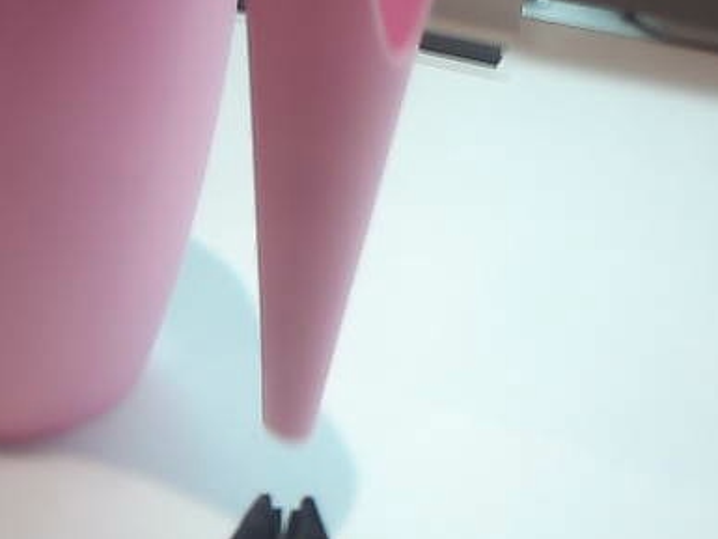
1. Tell me the distance from the viewpoint to the spot at [25, 388]. Roughly is fine.
9 in
2. Range to the spot at [213, 41]? Roughly is fine.
8 in
3. How far off is the spot at [508, 189] from whoever took this picture? Roughly is fine.
17 in
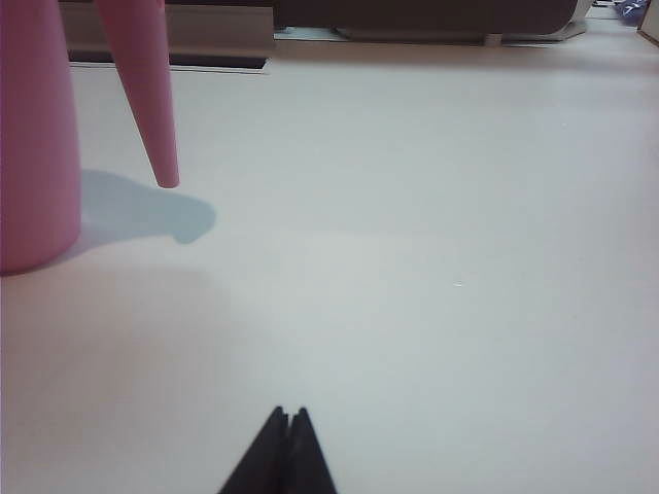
4. Tell me the distance from the viewpoint to the spot at [505, 431]. Roughly is fine.
9 in
5. Range to the spot at [522, 329]? Roughly is fine.
11 in
6. How far off is the spot at [367, 235] from whoever took this picture? Roughly is fine.
13 in
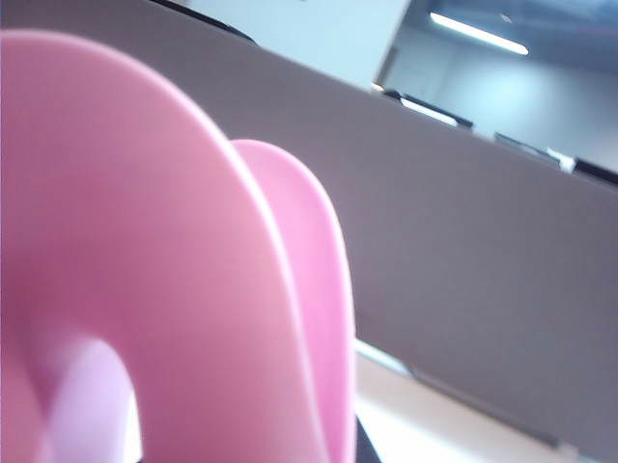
7. Tell me the distance from the viewpoint to the spot at [381, 102]. Roughly is fine.
20 in
8. Range to the spot at [381, 371]? Roughly is fine.
25 in
9. How far off is the spot at [421, 125] from whoever took this picture? Roughly is fine.
20 in
